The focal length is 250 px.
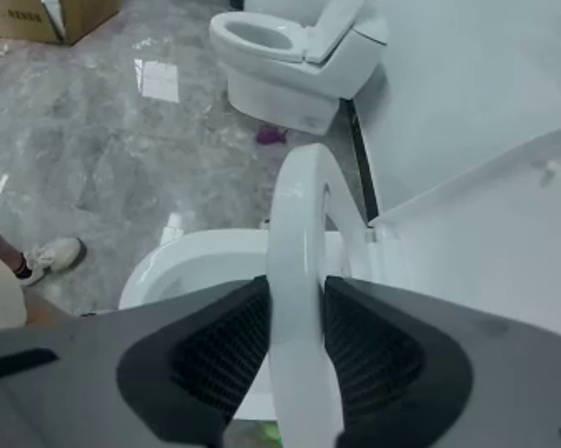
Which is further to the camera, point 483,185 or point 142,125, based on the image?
point 142,125

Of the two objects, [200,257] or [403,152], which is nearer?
[200,257]

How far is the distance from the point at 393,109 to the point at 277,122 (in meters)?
0.60

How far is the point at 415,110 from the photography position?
856 millimetres

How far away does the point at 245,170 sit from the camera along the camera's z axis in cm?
111.3

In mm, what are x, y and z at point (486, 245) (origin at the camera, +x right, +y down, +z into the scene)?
(343, 55, 357)

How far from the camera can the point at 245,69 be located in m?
0.97

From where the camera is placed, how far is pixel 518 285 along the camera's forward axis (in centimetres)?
30.3

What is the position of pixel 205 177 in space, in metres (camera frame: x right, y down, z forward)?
(-0.322, -0.191, 1.048)

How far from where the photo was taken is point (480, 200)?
36.6cm

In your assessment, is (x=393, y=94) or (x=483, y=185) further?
(x=393, y=94)

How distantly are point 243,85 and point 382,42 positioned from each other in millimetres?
678

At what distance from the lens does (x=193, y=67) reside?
50.71 inches

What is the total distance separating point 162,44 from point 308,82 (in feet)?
3.67

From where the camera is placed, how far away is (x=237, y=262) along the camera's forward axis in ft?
1.79

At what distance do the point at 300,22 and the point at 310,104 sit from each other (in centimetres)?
72.1

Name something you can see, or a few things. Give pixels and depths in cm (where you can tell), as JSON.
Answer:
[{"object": "bowl", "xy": [162, 265], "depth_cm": 47.2}, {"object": "seat", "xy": [298, 217]}]

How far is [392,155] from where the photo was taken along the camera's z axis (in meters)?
1.01
